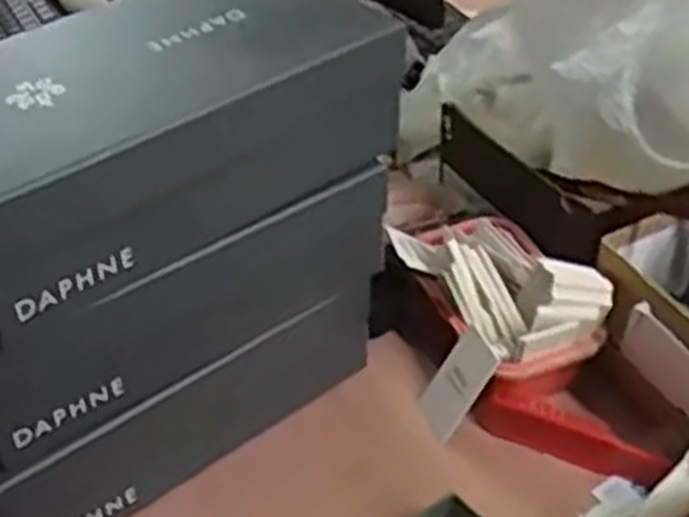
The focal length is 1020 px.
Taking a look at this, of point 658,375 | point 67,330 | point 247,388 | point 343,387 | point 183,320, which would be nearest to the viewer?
point 67,330

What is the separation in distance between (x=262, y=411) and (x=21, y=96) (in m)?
0.294

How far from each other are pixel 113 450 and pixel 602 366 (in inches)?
13.88

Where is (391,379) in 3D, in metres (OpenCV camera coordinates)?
(0.037, 0.095, 0.817)

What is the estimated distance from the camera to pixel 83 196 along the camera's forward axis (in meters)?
0.525

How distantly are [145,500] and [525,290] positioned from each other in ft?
1.020

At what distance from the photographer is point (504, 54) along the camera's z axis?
922 millimetres

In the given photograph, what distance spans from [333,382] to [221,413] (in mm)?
103

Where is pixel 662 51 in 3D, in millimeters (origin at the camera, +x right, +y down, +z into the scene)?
(227, -148, 743)

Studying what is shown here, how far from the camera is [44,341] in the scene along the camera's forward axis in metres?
0.567

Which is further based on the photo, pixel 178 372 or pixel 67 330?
pixel 178 372

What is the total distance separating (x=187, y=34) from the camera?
2.041 ft

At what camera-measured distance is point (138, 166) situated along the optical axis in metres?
0.539

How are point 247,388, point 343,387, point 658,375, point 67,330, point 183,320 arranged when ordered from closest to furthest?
point 67,330 < point 183,320 < point 247,388 < point 343,387 < point 658,375

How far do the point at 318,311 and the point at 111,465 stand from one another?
6.89 inches

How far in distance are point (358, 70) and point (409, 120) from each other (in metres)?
0.403

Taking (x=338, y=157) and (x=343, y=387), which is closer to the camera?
(x=338, y=157)

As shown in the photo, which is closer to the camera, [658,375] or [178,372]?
[178,372]

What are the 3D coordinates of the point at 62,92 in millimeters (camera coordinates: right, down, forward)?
(-164, -96, 582)

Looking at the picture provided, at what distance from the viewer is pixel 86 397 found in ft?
2.022

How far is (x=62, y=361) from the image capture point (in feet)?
1.925

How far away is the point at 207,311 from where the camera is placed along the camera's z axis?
25.47 inches

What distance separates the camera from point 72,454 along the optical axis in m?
0.627
